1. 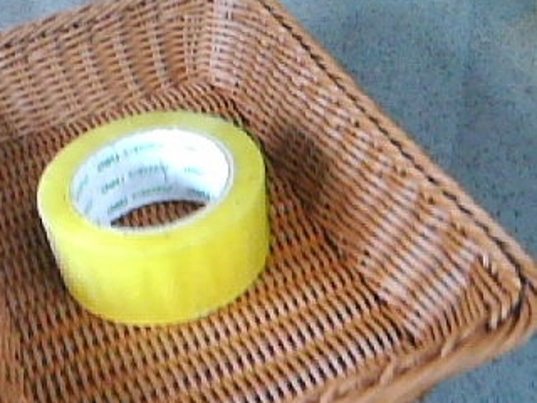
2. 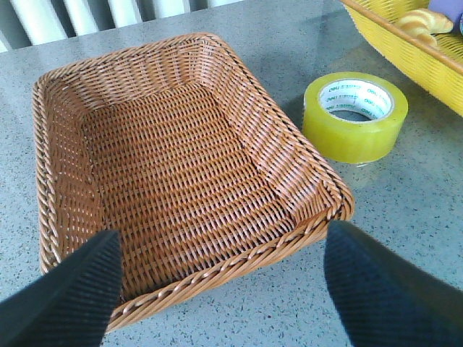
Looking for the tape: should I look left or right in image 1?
Left
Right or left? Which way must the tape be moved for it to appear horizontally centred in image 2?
Left
